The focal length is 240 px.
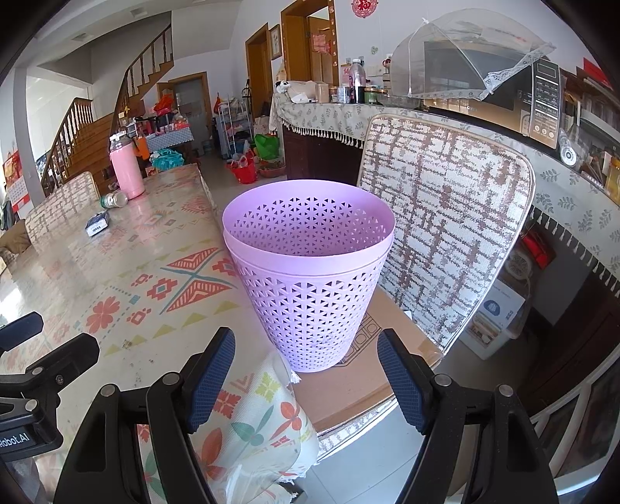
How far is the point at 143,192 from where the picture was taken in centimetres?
50.4

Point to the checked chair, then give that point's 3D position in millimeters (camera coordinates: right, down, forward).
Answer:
(446, 233), at (273, -67, 402)

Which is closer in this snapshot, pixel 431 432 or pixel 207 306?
pixel 431 432

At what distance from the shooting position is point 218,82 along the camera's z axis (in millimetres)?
3461

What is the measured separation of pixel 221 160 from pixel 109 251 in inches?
156.13

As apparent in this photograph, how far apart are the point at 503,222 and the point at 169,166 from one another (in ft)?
9.024

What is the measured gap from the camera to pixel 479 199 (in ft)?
1.047

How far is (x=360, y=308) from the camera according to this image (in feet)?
0.929

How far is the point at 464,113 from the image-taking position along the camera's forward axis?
1.654 ft

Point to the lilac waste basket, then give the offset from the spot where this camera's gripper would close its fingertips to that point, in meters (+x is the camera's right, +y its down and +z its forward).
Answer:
[310, 287], offset (0.003, -0.018, 0.092)

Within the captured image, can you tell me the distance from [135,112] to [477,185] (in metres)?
3.644

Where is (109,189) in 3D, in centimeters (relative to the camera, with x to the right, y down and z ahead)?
(-261.9, -103.9, 224.6)

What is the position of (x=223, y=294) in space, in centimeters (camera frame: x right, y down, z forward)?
(-7.5, 2.5, 20.7)

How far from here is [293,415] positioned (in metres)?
0.151

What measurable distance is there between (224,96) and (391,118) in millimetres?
4857

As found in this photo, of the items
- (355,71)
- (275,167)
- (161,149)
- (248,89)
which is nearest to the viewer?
(355,71)

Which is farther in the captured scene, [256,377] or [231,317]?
[231,317]

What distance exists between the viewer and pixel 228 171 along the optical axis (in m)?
3.073

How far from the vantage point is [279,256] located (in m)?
0.201
